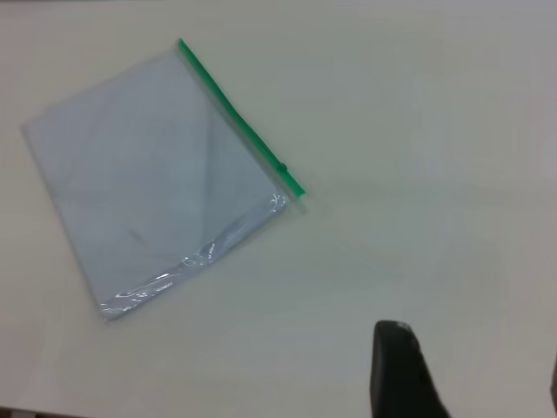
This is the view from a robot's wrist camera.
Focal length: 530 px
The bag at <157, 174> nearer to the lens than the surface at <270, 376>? No
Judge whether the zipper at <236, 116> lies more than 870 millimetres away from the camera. No
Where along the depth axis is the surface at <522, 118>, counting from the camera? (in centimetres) It's about 57.8 centimetres away.
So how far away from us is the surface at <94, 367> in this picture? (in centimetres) Estimated at 50.6 centimetres.
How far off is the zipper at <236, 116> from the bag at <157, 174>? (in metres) Estimated: 0.115 metres.
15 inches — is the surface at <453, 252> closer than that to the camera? No
